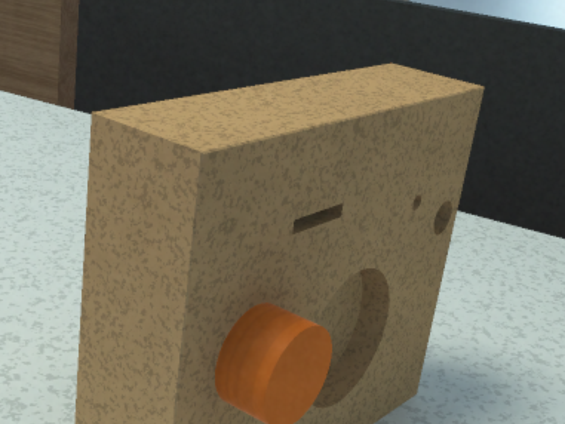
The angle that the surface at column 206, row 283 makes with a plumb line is 0°.
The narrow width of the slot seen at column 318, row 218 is 0.5 cm.
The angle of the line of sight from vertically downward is 70°.
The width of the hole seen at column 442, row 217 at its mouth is 1.4 cm.
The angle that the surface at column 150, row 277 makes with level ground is 90°.
